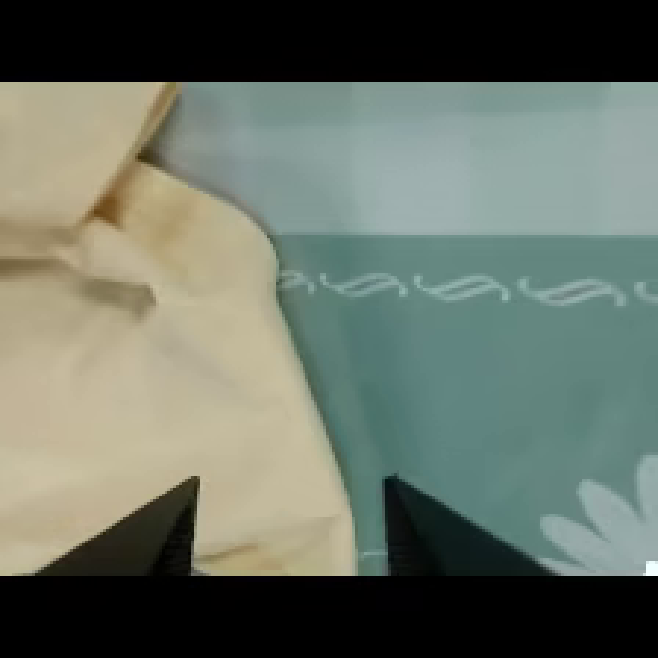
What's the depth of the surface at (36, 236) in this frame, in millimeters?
296 mm
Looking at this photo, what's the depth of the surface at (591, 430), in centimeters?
23.4 cm
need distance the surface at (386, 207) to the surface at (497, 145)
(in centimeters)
4.2 cm
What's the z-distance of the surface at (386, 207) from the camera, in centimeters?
24.0 cm
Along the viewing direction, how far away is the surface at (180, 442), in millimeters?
300 mm
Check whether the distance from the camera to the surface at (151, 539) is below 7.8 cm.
no
